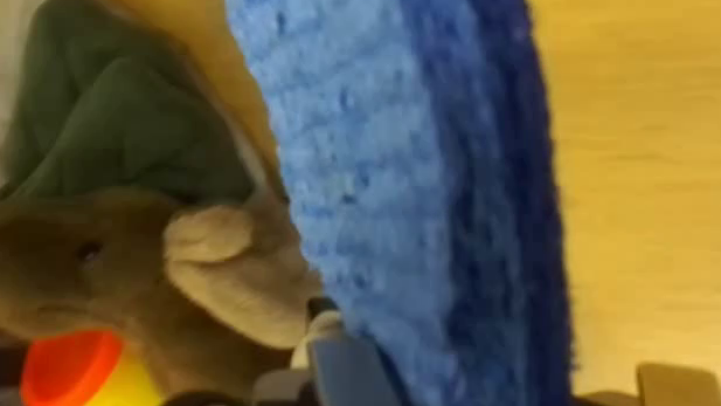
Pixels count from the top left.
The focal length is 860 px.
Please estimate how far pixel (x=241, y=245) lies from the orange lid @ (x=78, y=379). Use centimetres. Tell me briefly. The vector from pixel (x=241, y=245) to the orange lid @ (x=78, y=379) has a length of 9.0 cm.
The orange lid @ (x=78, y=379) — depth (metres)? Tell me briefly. The range from the camera to the orange lid @ (x=78, y=379) is 0.263 m.
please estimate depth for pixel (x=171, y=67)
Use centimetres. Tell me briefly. Along the camera's viewing axis, pixel (x=171, y=67) is 27.0 cm out.
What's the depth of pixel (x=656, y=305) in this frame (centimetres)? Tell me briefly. The range from the camera to pixel (x=656, y=305) is 28.0 cm.
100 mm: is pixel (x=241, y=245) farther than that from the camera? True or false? True
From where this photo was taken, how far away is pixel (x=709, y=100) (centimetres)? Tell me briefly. The depth of pixel (x=709, y=100) is 25.2 cm.
